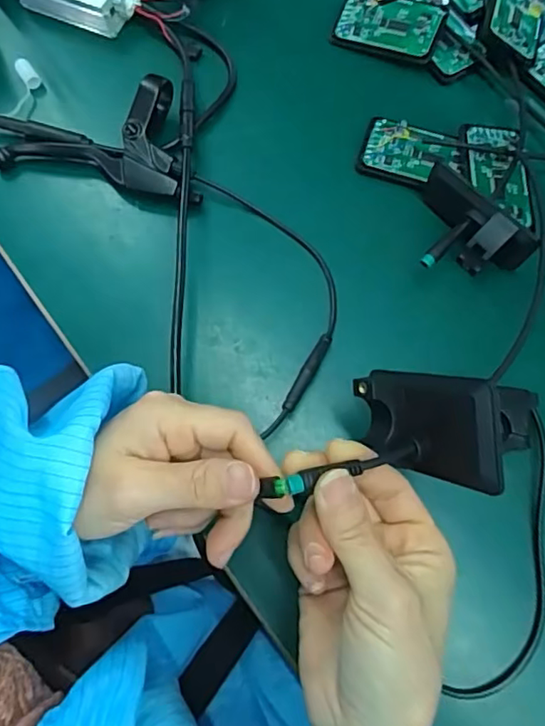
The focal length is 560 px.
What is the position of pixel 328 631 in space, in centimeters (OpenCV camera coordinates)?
(2.4, 11.5, 25.8)

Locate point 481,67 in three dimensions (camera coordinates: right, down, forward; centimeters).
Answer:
(16.0, -22.7, 40.9)

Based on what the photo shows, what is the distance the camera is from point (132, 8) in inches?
16.21

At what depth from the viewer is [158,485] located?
0.238 meters

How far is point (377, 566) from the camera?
0.233m

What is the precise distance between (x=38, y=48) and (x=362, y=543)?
1.477ft

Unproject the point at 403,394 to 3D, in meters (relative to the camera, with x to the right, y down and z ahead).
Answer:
(0.061, 0.013, 0.265)

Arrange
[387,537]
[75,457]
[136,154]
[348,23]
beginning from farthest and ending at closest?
[348,23], [136,154], [387,537], [75,457]

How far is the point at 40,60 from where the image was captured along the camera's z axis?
1.413ft

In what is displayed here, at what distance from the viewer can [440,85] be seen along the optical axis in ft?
1.340

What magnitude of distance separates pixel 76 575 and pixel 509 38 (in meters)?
0.438

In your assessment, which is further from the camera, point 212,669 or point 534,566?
point 212,669

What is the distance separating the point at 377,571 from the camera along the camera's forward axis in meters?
0.233

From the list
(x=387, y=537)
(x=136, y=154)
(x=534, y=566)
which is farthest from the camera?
(x=136, y=154)

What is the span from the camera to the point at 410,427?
0.265 meters

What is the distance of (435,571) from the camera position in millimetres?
248

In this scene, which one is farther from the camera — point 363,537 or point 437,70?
point 437,70

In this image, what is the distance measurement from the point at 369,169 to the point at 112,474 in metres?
0.277

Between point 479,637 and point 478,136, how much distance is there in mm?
318

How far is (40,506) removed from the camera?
23.0 centimetres

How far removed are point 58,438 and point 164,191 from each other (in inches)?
8.16

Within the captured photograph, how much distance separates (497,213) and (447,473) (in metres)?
0.168

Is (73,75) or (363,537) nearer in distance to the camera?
(363,537)
